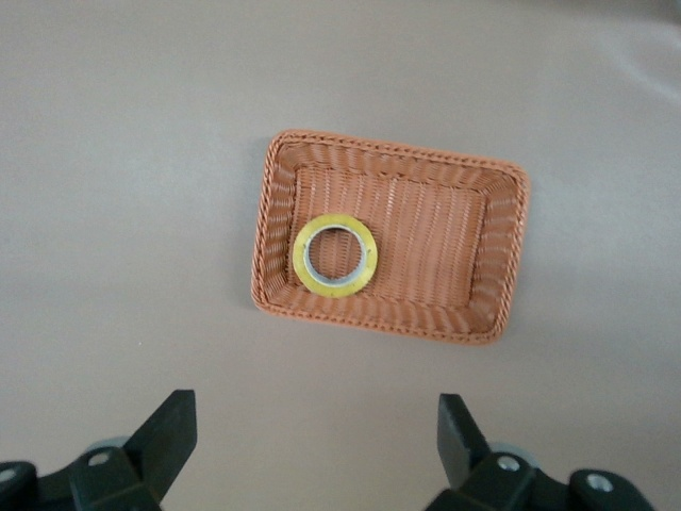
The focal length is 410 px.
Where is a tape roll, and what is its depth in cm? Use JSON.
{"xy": [334, 287], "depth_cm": 56.7}
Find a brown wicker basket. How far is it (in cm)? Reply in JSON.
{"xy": [445, 213], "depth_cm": 59.1}
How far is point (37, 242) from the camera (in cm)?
60.2
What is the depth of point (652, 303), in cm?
60.7
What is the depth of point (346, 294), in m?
0.569
